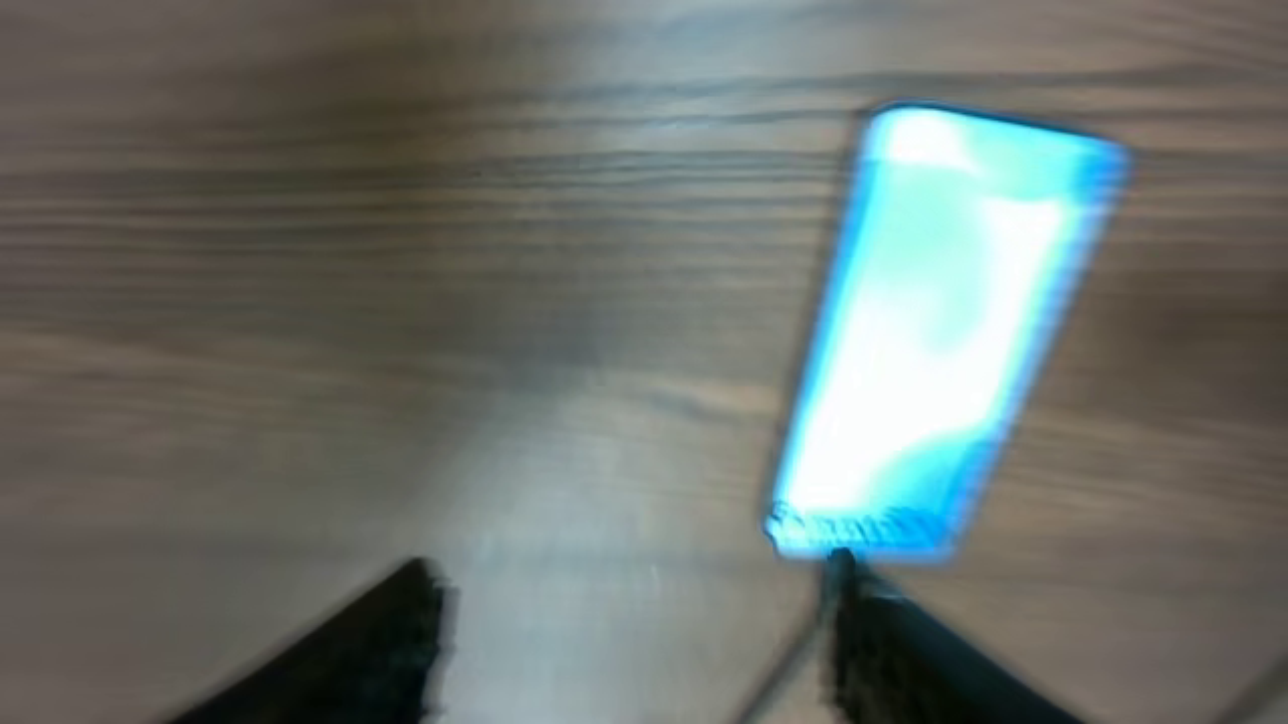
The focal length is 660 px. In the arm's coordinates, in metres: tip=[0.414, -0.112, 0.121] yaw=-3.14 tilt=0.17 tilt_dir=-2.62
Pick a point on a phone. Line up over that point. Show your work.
Phone: at (981, 194)
Spot straight below the gripper: (587, 325)
Gap right in the image ≈ 0.121 m
Gap up in the image ≈ 0.043 m
Image right, in the arm's axes = (cos(yaw), sin(yaw)) = (cos(-3.14), sin(-3.14)) = (-1.000, -0.002)
Image up, in the arm's axes = (-sin(yaw), cos(yaw)) = (0.002, -1.000)
Move = gap right · image right + gap up · image up = 0.121 · (-1.000, -0.002) + 0.043 · (0.002, -1.000) = (-0.121, -0.043) m
New position = tip + move = (0.414, -0.112) + (-0.121, -0.043) = (0.293, -0.155) m
Distance to move = √((-0.121)² + (-0.043)²) = 0.128 m
Lined up to begin with (within 0.02 m)? 0.128 ≥ 0.02, so no
